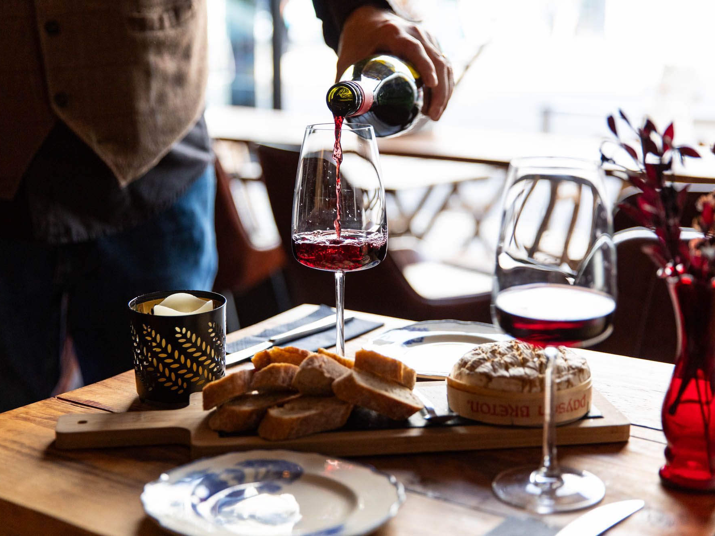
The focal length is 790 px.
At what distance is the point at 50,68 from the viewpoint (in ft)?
3.82

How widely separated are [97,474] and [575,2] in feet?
24.7

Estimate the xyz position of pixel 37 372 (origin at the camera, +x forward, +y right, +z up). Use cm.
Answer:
(131, -53, -17)

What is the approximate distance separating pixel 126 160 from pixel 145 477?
2.10 ft

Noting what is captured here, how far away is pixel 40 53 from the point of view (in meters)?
1.18

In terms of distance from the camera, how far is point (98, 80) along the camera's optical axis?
1.20 metres

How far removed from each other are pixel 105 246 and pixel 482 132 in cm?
276

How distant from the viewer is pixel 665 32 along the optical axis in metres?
7.02

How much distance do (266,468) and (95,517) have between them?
0.15 m

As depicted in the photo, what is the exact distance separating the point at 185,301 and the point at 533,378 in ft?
1.36

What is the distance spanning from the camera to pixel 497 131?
382 cm

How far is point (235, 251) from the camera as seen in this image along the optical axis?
2.67m

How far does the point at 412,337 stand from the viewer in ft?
3.67

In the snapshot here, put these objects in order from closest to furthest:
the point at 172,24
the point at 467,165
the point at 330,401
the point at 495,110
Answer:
the point at 330,401
the point at 172,24
the point at 467,165
the point at 495,110

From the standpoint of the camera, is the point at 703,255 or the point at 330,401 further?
the point at 330,401

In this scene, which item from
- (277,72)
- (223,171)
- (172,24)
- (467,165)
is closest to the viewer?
(172,24)

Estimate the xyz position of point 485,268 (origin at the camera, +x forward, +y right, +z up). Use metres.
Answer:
(2.69, 0.43, 0.00)

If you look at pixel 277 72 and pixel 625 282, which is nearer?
pixel 625 282

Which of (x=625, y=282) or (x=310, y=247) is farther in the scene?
(x=625, y=282)

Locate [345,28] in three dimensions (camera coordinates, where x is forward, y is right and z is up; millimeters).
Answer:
(1266, -20, 383)

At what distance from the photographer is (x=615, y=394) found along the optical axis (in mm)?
958

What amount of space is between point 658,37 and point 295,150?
589cm

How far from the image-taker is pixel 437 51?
121cm
